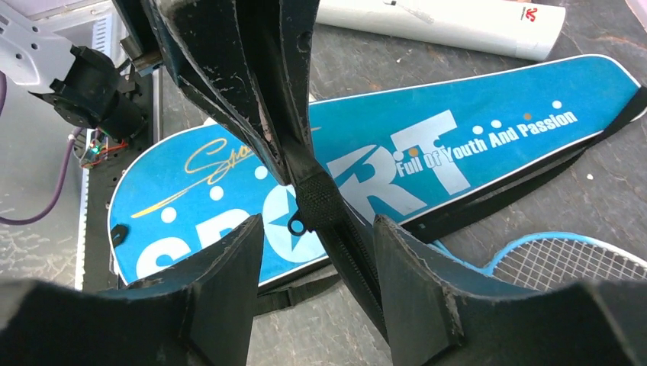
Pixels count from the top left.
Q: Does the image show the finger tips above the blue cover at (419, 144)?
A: No.
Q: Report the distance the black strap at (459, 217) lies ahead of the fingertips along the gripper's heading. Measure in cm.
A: Approx. 13.5 cm.
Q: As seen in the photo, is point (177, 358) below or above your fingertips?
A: Below.
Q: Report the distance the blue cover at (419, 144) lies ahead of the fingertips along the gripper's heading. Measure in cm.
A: Approx. 22.0 cm.
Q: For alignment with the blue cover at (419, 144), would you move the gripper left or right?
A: Right.
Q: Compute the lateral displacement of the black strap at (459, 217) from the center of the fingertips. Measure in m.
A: Right 0.166 m.
